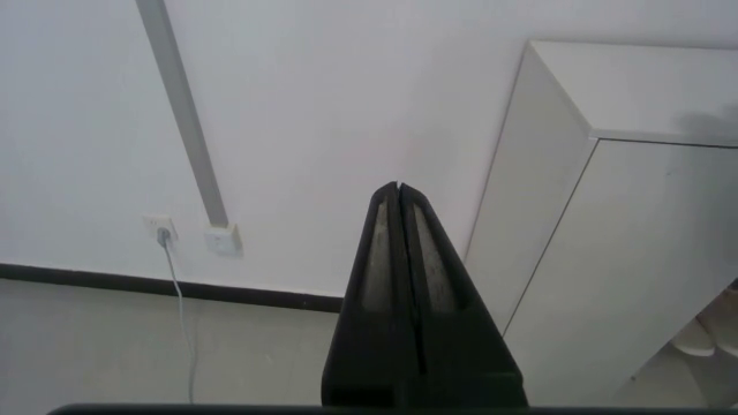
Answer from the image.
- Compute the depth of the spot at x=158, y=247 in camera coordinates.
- 853 mm
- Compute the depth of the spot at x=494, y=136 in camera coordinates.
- 603 mm
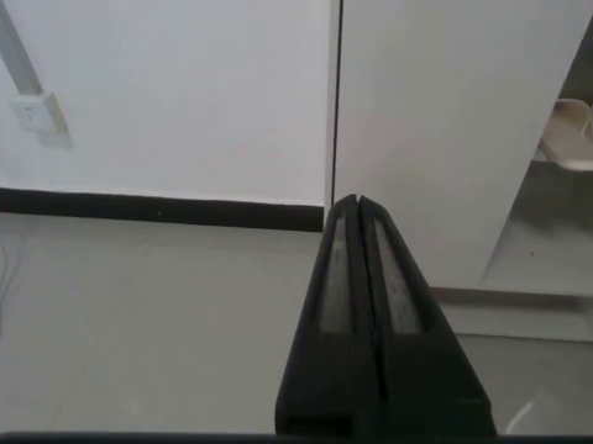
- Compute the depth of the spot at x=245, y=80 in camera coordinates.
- 659 mm
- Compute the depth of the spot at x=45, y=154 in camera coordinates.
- 793 mm
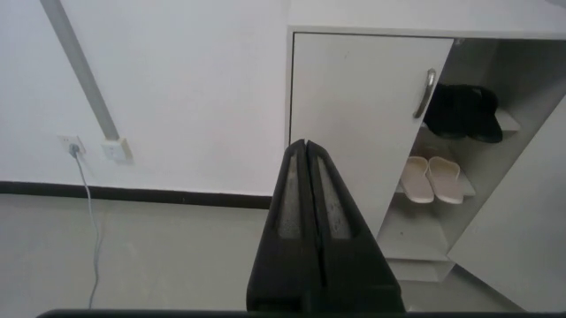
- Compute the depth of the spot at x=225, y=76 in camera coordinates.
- 702 mm
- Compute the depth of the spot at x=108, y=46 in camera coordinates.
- 670 mm
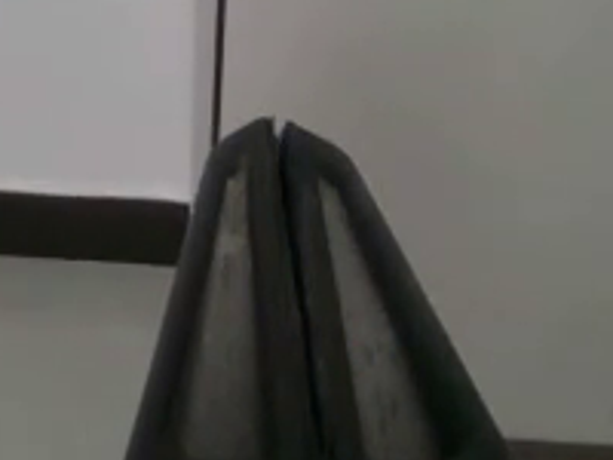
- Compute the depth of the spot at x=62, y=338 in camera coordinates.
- 722 mm
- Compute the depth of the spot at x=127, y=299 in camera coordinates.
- 750 mm
